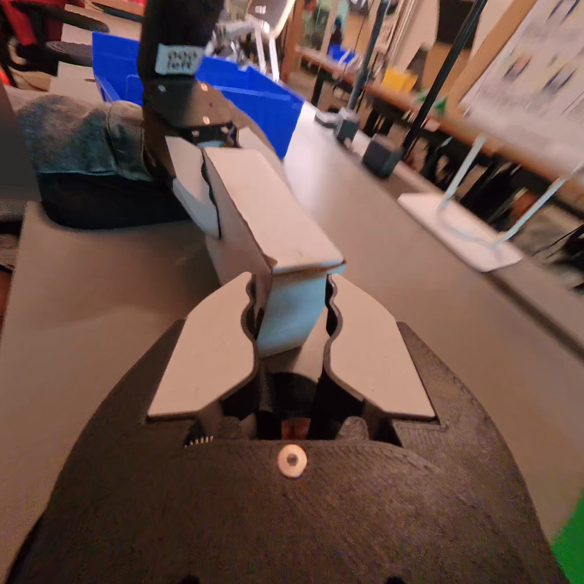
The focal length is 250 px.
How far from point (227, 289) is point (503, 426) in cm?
28.8

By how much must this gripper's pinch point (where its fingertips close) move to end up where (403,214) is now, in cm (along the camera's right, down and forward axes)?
(21.9, -14.3, 33.5)

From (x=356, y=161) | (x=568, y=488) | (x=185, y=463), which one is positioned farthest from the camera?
(x=356, y=161)

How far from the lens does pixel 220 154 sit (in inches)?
7.97

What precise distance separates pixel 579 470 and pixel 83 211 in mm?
531

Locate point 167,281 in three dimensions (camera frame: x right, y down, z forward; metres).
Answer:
(-0.122, -0.010, 0.240)

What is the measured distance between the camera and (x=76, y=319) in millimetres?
194

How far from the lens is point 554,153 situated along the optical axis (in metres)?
0.338

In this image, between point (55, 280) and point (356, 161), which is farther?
point (356, 161)

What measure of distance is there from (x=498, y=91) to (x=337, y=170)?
0.277 m

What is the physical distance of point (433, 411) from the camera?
63 millimetres

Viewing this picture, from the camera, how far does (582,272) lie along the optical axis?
4.146 feet

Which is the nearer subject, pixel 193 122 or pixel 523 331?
pixel 193 122

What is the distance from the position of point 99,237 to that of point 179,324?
0.778ft

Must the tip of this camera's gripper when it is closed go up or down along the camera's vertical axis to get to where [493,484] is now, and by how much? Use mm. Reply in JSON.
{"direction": "down", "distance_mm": 48}

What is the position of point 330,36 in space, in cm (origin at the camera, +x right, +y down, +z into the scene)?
(77.2, -507.9, 487.9)

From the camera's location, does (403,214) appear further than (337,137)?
No

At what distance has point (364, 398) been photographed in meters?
0.066

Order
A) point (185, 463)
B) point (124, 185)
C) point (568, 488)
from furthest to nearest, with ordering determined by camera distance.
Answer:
1. point (124, 185)
2. point (568, 488)
3. point (185, 463)

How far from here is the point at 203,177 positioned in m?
0.212

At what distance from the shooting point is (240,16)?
8.234ft

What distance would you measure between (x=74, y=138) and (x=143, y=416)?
328 mm

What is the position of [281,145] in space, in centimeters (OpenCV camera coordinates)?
(-2.0, -28.7, 48.2)

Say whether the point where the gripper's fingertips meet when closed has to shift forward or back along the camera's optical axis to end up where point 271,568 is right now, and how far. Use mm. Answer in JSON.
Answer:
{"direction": "back", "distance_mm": 107}

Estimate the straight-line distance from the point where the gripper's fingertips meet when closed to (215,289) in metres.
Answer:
0.129

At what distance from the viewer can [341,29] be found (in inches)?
190.11

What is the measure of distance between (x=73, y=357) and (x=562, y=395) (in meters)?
0.477
